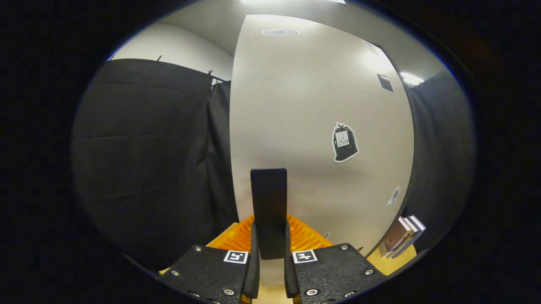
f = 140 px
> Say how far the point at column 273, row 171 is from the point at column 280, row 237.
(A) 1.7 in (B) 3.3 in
(B) 3.3 in
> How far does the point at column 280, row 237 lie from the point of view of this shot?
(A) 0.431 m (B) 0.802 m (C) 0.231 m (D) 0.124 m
(D) 0.124 m
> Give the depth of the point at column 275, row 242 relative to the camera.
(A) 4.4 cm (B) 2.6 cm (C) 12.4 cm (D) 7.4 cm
(C) 12.4 cm
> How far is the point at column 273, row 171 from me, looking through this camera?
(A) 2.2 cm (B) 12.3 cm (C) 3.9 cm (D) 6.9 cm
(B) 12.3 cm
